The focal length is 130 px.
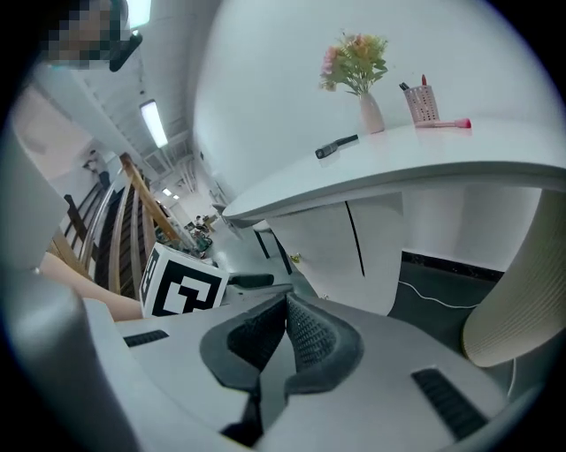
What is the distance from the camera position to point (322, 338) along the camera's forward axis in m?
0.061

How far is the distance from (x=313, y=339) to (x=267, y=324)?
0.031 m

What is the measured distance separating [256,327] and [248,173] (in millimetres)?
1579

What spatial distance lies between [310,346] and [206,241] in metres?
3.608

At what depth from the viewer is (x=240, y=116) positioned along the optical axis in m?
0.924

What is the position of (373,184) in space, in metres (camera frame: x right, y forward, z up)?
(0.073, 0.097, 0.034)

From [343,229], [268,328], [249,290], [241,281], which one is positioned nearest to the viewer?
[268,328]

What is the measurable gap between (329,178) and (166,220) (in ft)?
8.626

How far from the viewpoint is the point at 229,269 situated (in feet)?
5.562

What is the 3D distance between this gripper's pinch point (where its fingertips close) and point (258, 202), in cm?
13.4

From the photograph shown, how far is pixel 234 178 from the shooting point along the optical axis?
1858 mm

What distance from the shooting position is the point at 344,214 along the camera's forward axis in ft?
0.774

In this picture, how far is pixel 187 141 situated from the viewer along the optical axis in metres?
2.539

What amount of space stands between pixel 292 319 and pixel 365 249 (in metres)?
0.252

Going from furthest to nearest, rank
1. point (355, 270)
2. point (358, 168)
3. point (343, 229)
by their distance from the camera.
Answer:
point (355, 270) > point (343, 229) > point (358, 168)

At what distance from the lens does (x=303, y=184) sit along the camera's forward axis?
160 millimetres

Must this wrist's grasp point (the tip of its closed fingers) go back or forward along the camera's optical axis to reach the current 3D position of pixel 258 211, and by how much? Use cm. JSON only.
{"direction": "forward", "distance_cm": 7.5}

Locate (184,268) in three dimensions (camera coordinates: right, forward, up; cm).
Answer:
(-8.4, 9.3, -3.6)

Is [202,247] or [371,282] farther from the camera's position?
[202,247]

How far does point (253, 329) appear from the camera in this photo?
6.5cm

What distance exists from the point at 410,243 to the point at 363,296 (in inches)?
19.97

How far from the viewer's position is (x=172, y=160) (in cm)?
274.4

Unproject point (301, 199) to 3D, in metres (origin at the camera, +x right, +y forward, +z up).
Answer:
(0.016, 0.140, 0.028)

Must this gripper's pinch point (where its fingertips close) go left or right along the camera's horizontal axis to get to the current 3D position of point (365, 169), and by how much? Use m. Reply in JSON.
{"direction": "right", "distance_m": 0.081}

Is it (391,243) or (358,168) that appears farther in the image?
(391,243)

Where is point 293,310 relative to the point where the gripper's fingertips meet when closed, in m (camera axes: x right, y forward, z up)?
(0.012, -0.019, -0.008)
